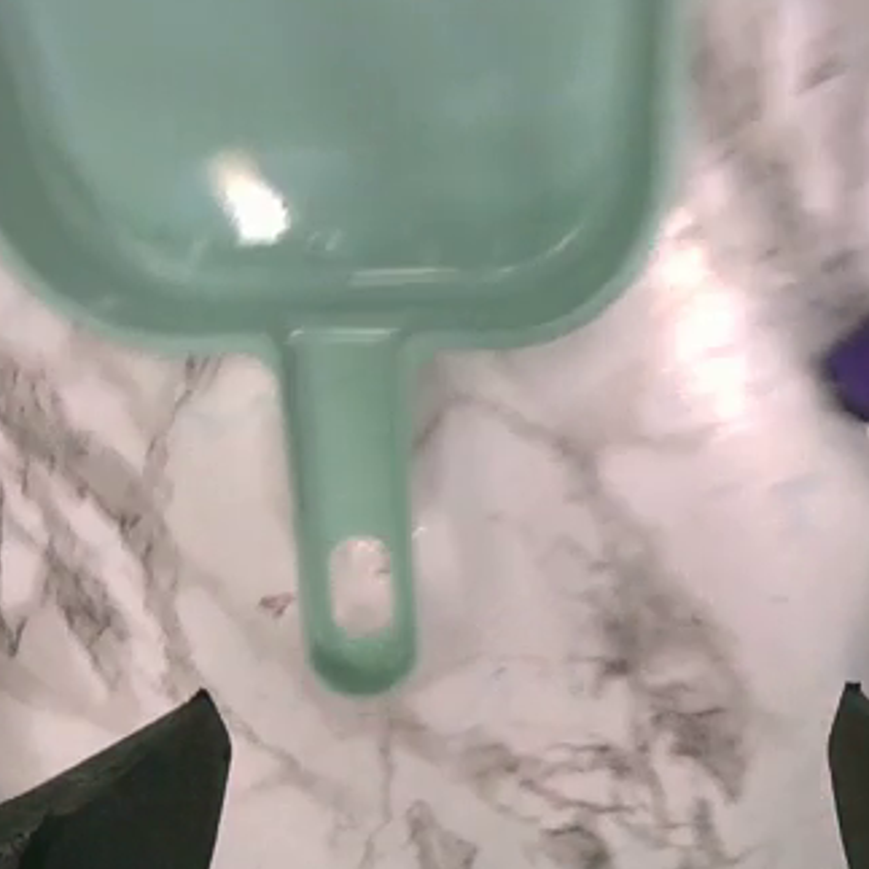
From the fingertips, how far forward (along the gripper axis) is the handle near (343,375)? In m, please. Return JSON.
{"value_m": 0.120}
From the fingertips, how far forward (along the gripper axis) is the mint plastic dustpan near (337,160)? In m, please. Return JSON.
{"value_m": 0.136}
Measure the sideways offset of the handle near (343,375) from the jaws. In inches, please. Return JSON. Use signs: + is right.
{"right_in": -1.8}
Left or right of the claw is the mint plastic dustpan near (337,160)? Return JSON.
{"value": "left"}
